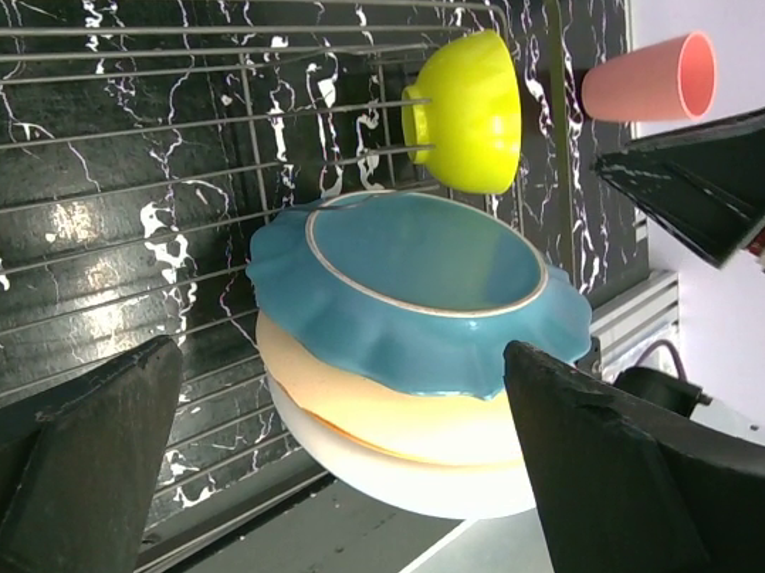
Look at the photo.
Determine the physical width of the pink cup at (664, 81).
Somewhere near 6.9 cm.

